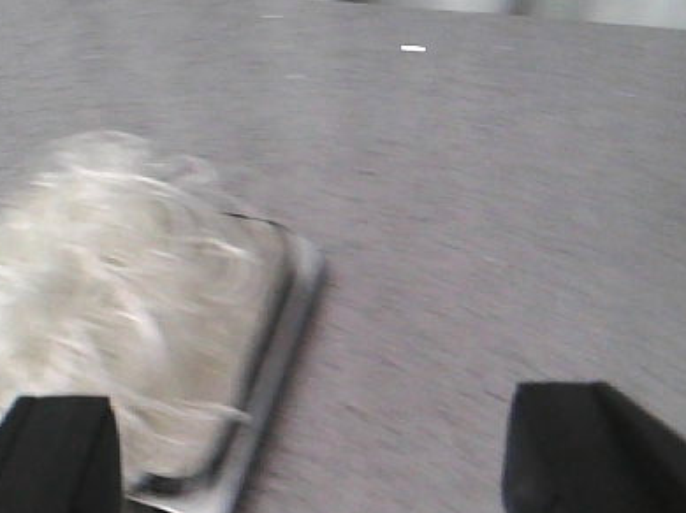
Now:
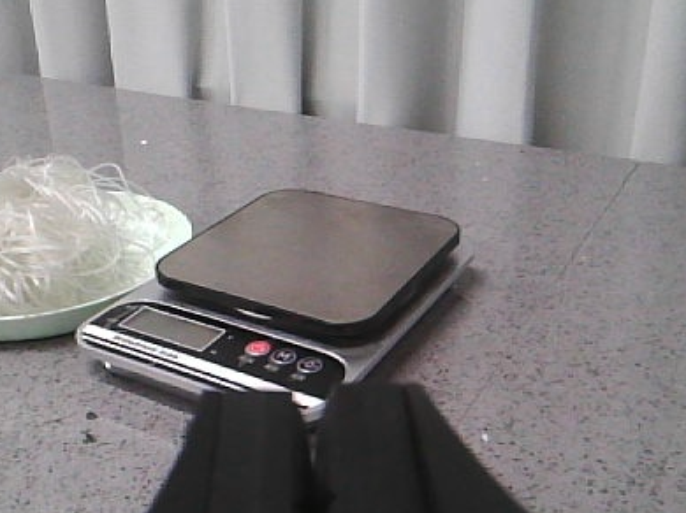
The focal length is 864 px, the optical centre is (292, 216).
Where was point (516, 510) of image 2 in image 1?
on the gripper
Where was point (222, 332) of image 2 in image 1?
hidden
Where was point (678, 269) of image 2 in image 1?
[522, 211]
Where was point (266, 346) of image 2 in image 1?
hidden
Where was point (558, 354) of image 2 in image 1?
[411, 396]
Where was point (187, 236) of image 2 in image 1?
out of view
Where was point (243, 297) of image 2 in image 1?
hidden
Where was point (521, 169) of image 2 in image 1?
[334, 49]
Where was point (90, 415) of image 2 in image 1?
out of view
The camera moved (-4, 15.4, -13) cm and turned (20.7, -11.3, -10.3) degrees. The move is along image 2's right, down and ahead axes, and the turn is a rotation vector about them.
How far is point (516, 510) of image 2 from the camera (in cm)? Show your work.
Same point in image 1: it moves with the camera, so can't triangulate
Depth ≈ 8.1 cm
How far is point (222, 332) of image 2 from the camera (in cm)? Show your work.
Same point in image 1: hidden, so can't triangulate
Depth ≈ 43.6 cm
